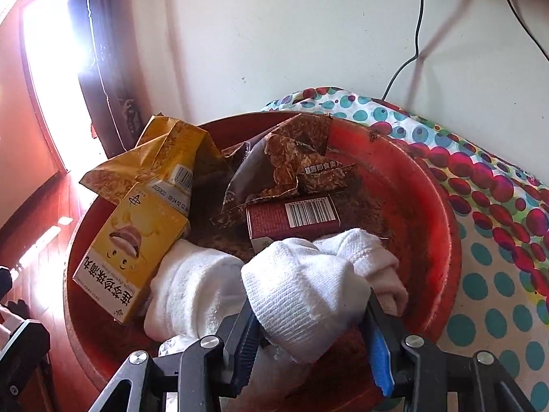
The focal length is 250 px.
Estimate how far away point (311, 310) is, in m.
0.088
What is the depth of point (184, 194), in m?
0.188
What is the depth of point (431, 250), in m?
0.163
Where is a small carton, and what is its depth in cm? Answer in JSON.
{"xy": [121, 261], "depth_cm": 12.6}
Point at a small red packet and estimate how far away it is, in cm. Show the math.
Pixel: (303, 217)
Edges: (248, 230), (336, 209)
Size in pixels = √((336 - 248)² + (230 - 209)²) = 90 px
Actual size ≈ 6.1 cm
Distance from the camera = focal length × actual size / size in pixels = 250 × 6.1 / 90 = 16.9 cm
